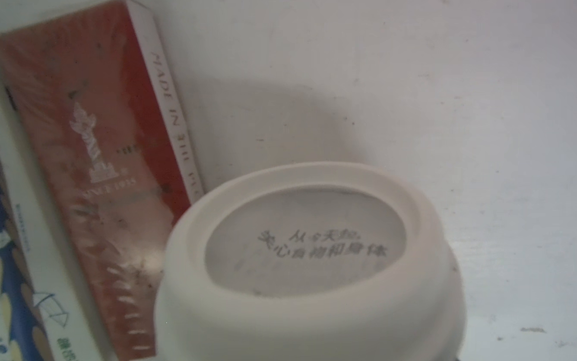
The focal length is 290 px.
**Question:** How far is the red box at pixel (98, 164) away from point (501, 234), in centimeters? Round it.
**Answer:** Approx. 15 cm

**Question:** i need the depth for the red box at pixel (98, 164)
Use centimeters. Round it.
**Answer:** Approx. 10 cm

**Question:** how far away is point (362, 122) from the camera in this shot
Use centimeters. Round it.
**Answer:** Approx. 10 cm

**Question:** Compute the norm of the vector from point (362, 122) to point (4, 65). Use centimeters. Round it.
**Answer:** Approx. 12 cm

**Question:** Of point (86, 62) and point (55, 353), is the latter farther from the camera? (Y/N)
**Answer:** Y

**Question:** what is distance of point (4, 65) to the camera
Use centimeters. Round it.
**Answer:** Approx. 10 cm

